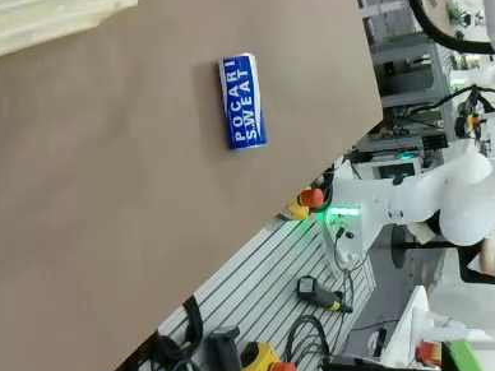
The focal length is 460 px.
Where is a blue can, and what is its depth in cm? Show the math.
Pixel: (241, 101)
Edges: (235, 56), (248, 149)
Size in pixels = √((248 − 235)² + (149 − 56)²) = 94 px
Actual size ≈ 13.3 cm
Depth = focal length × actual size / size in pixels = 460 × 13.3 / 94 = 65.1 cm
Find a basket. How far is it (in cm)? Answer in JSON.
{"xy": [46, 4], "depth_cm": 25.5}
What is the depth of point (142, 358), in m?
0.629
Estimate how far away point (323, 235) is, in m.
1.154
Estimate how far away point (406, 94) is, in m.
2.869
